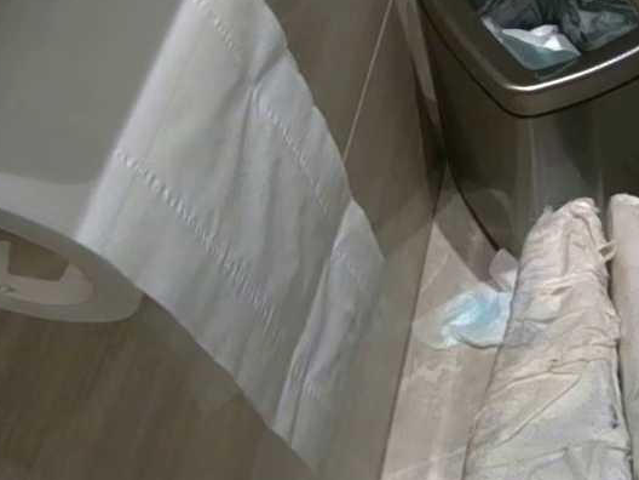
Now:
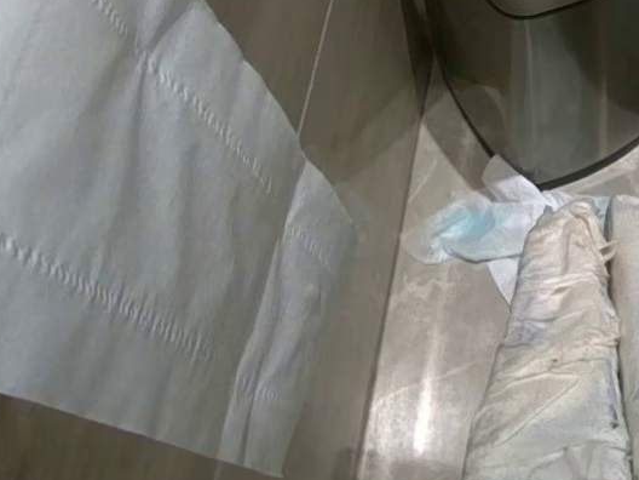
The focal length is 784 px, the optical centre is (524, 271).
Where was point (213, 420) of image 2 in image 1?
[275, 389]
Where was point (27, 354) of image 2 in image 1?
[169, 275]
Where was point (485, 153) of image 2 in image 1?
[492, 248]
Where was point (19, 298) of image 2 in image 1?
[168, 234]
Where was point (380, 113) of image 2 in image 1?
[398, 211]
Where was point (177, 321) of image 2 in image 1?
[258, 291]
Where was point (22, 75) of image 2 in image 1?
[182, 83]
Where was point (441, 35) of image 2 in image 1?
[454, 141]
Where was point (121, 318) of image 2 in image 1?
[225, 273]
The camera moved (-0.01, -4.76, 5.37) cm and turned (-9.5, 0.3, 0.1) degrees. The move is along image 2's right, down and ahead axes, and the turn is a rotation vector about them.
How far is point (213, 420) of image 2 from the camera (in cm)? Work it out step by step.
In image 1: (275, 389)
Lens distortion: small
With the camera's turn undone = (275, 389) rotated by (9.5, -0.3, -0.1) degrees = (273, 259)
Parallax in y = 259 - 420 = -161 px
Pixels from centre = 259 - 271 = -12 px
Depth = (focal length * move down - pixels from centre * move ahead) / parallax = (784 * (-4.76) - (-12) * 5.37) / (-161) = (-3731.84 - (-64.44)) / (-161) = -3667.4 / (-161) = 22.8 cm
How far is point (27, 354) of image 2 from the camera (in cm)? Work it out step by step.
In image 1: (169, 275)
Lens distortion: too large to triangulate
Depth ≈ 14.5 cm
